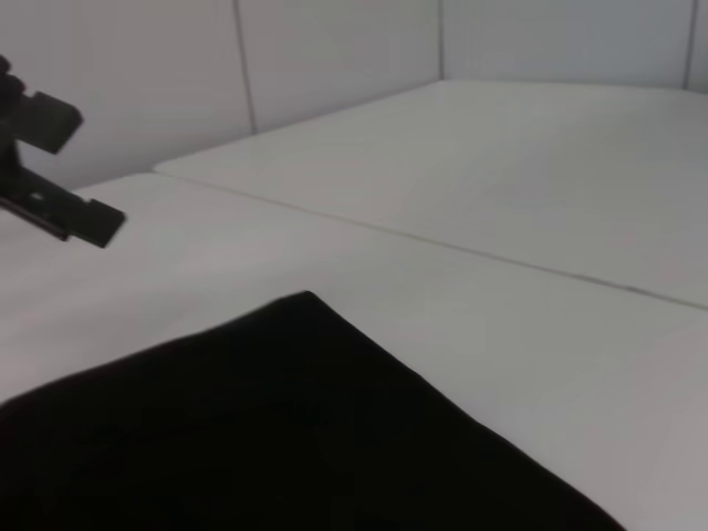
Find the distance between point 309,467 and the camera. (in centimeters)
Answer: 28.5
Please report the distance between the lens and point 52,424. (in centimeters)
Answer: 33.2
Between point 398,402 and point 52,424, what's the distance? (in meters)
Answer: 0.170
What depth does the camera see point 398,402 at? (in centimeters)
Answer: 32.3
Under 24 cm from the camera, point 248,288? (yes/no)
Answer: no
